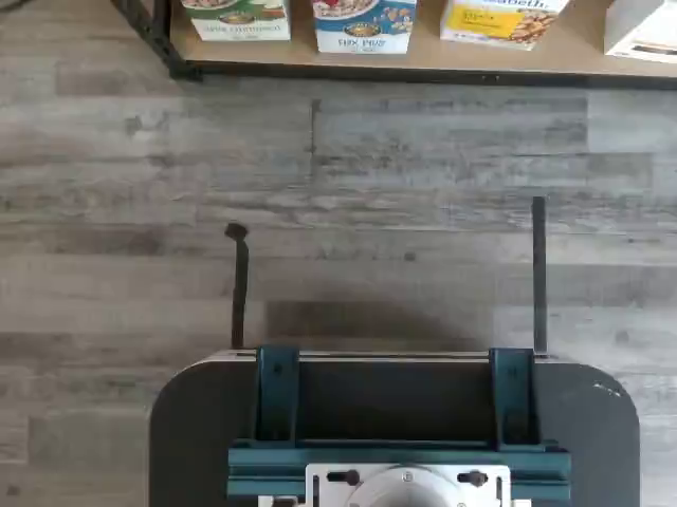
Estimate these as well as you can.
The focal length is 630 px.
What is the distance between the camera and point (460, 322), in centimeters? A rough figure will do. Leave out the unit.

99

What's the straight distance from point (460, 322) over to point (463, 263), in centimeters? A rough figure will do. Leave out the unit.

9

Let me know the depth of point (311, 364). I need it in centimeters. A rough figure will do. Leave out the unit.

66

camera to point (108, 454) distance pls
I need it in centimeters. A rough figure will do. Leave out the unit.

99

How far back from the lens is point (463, 263), in centimeters? A rough figure will do. Leave out the unit.

99

Give the depth of point (622, 98) relative to the camera. I need it in centimeters. A rough figure will do. Leave out the unit.

99

From this vantage point, how far off is point (134, 121), in centimeters? A rough figure will do. Leave out the unit.

100

